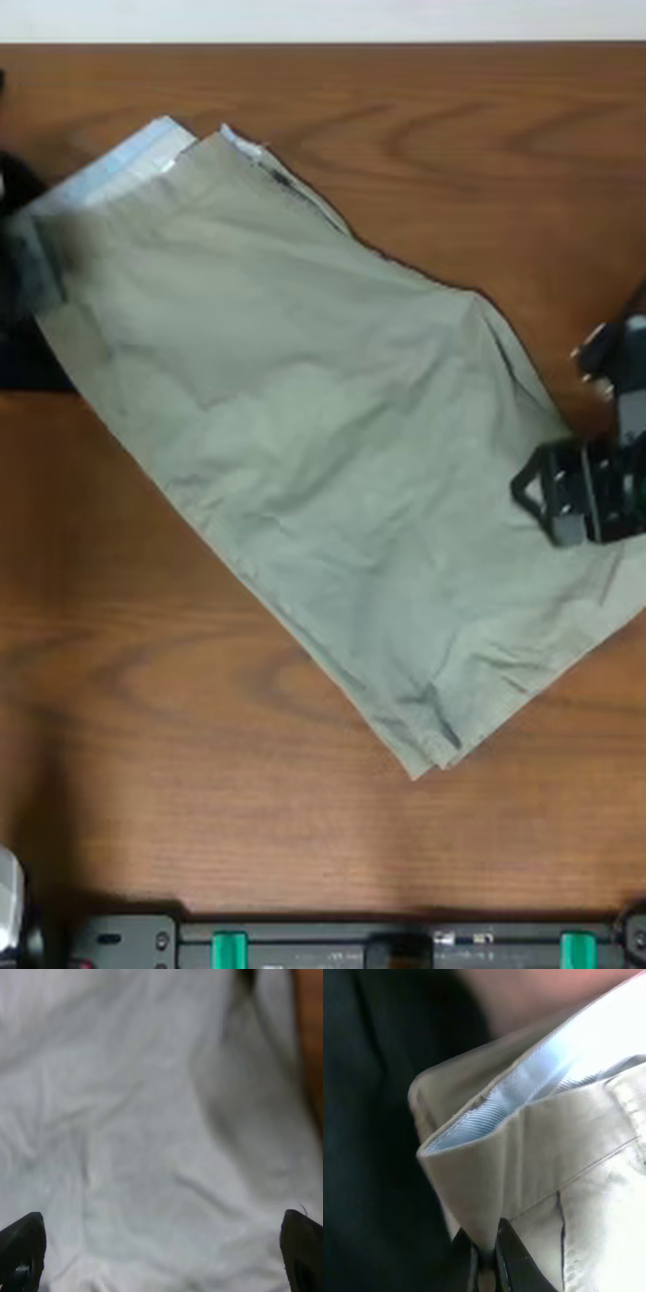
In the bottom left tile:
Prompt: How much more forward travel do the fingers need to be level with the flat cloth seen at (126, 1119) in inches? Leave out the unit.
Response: 5.0

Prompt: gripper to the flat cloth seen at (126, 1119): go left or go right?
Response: left

